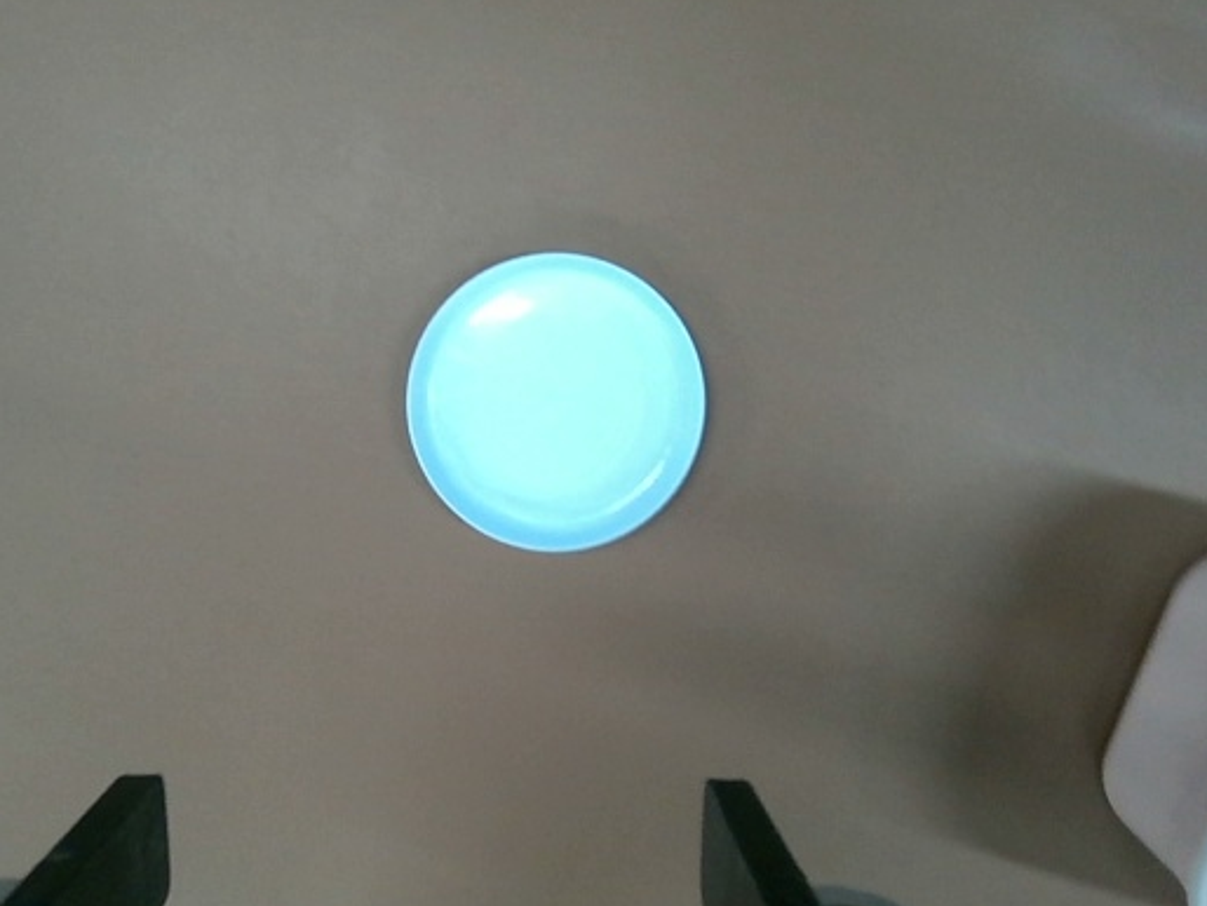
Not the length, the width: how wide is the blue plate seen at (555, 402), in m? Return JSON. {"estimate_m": 0.189}
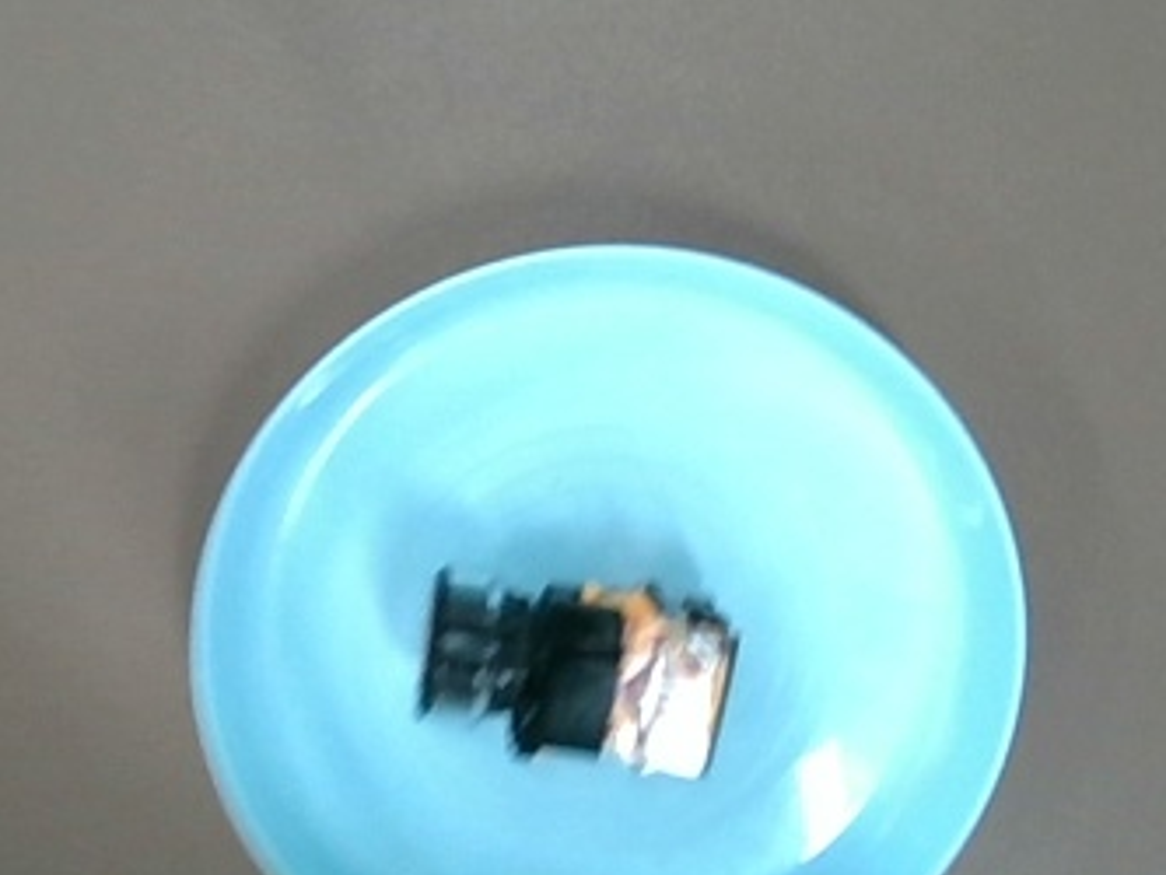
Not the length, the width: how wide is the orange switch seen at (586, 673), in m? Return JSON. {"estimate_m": 0.037}
